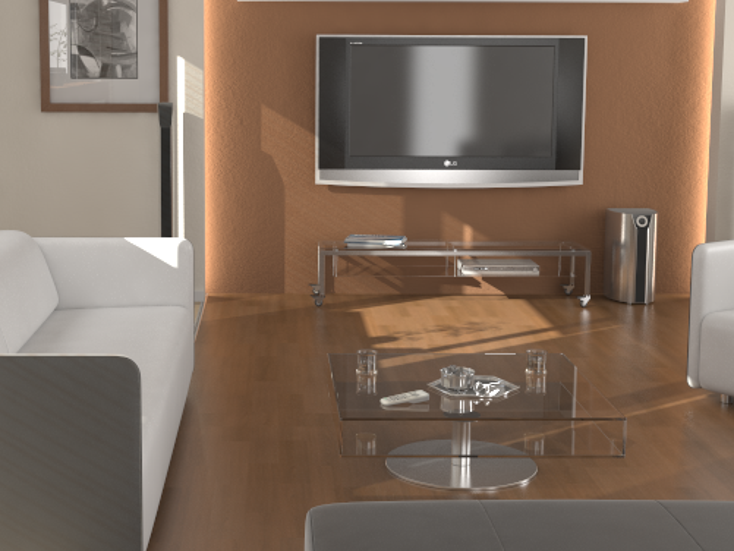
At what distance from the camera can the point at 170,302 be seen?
17.9 feet

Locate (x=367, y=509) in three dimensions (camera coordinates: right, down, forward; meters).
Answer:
(0.00, 0.56, 3.15)

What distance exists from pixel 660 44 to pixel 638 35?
0.47 ft

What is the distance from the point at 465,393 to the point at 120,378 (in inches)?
57.9

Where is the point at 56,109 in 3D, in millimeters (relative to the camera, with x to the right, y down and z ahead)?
(-1784, -955, 7343)

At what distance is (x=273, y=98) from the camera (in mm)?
7693

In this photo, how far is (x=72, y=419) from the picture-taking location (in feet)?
10.8

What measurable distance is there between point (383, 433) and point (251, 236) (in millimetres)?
3629

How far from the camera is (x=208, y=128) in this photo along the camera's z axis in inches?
303

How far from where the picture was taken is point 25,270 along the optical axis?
495cm

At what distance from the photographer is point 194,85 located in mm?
7401

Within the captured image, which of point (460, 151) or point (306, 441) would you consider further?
point (460, 151)

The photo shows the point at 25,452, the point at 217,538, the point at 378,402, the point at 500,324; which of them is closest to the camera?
the point at 25,452

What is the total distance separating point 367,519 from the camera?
3.07 metres

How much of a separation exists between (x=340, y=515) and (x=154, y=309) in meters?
2.41

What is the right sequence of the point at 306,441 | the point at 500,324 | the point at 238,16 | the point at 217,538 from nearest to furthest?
the point at 217,538 < the point at 306,441 < the point at 500,324 < the point at 238,16

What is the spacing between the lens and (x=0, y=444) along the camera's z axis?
3.29 metres

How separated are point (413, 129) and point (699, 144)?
1736mm

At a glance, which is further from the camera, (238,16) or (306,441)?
(238,16)

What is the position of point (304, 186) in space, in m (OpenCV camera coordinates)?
(-0.38, -0.53, 7.79)

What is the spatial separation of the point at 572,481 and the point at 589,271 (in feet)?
10.6

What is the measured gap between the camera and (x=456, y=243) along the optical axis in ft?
25.2

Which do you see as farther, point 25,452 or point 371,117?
point 371,117
